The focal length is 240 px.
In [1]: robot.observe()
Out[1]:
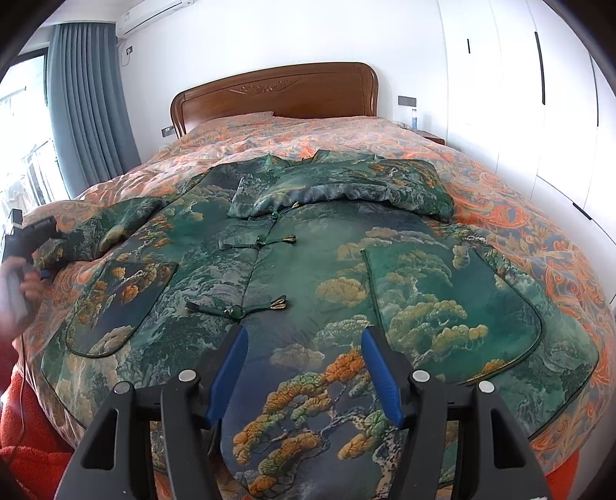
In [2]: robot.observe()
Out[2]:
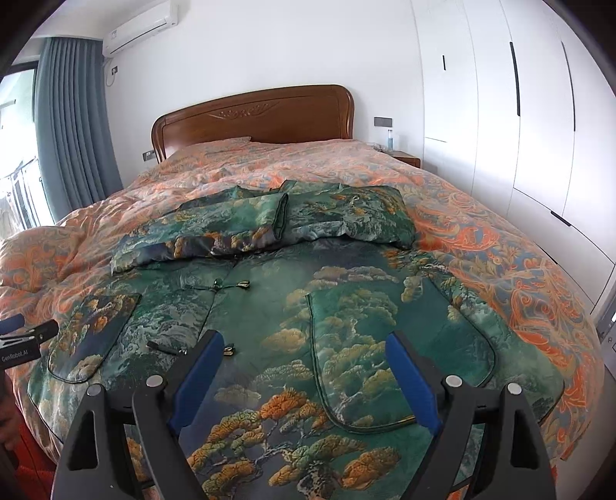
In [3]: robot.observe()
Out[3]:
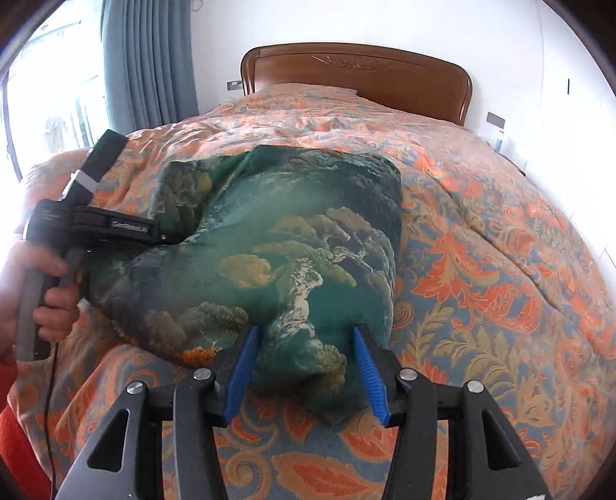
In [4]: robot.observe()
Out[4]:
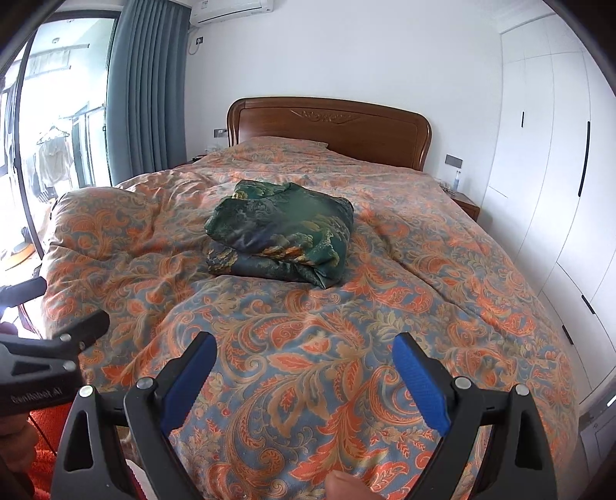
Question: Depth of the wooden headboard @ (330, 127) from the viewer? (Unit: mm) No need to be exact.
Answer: About 1668mm.

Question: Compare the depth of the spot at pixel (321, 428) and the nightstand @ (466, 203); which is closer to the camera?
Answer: Should be the spot at pixel (321, 428).

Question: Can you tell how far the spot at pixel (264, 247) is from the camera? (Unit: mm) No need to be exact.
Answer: 408mm.

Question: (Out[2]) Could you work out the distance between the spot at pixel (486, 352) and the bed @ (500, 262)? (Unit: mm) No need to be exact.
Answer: It's about 210mm.

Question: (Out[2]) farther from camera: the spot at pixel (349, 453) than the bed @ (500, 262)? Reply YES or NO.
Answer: NO.

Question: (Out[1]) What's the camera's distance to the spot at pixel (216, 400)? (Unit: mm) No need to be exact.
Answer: Roughly 67mm.

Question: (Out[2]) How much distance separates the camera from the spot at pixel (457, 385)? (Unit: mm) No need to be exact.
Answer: I'd estimate 63mm.

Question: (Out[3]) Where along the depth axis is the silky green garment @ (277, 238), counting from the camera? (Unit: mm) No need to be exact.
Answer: Around 142mm.

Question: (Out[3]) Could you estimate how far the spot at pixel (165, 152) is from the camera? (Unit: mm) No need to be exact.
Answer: Roughly 481mm.

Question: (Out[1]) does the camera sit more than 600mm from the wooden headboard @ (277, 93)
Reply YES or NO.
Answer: YES.

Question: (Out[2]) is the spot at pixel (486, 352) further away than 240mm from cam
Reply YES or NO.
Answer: NO.

